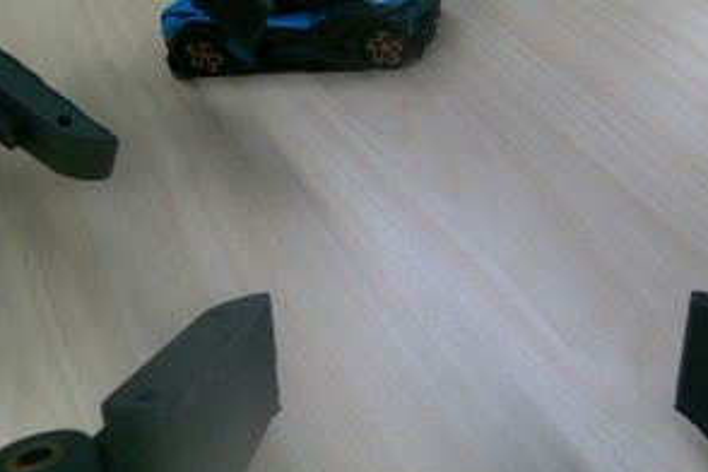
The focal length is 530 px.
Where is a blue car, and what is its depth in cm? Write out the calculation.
Position in the image: (319, 34)
Endpoints: (164, 38), (429, 38)
Apparent size = 429 − 164 = 265 px
Real size ≈ 12.5 cm
Distance from the camera = focal length × real size ÷ apparent size = 530 × 12.5 ÷ 265 = 25.0 cm
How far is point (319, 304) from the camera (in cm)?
18.6
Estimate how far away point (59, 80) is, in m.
0.274
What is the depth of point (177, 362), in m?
0.063
